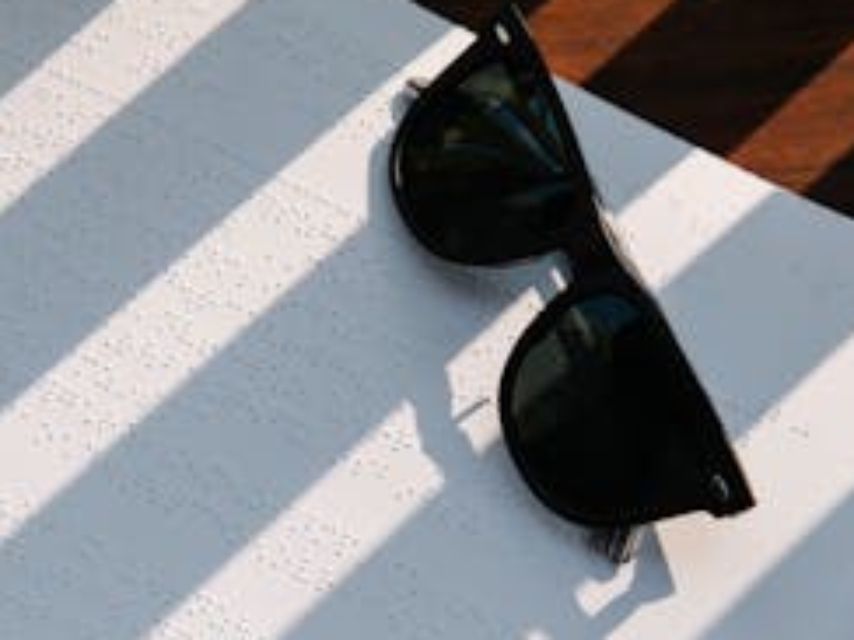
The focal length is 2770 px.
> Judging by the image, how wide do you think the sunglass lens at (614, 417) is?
1.9 inches
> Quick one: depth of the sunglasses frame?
27.3 inches
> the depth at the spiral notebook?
27.7 inches
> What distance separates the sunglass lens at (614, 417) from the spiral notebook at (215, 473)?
4.0 inches
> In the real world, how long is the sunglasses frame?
5.1 inches
